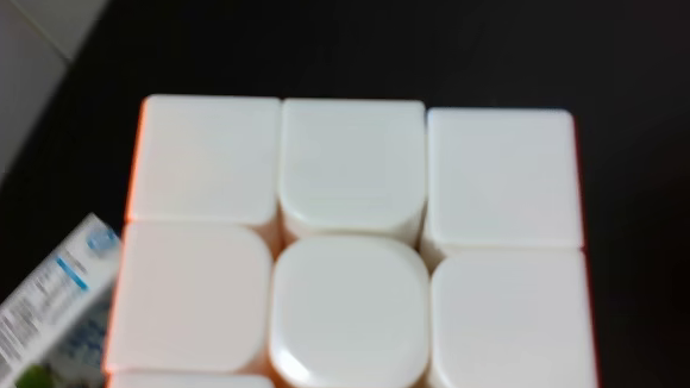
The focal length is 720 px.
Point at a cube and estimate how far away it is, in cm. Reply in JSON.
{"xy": [351, 314], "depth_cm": 8.1}
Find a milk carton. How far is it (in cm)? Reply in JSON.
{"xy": [42, 343], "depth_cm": 36.2}
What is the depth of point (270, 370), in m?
0.083
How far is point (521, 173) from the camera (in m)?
0.090
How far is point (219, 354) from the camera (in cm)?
8.1
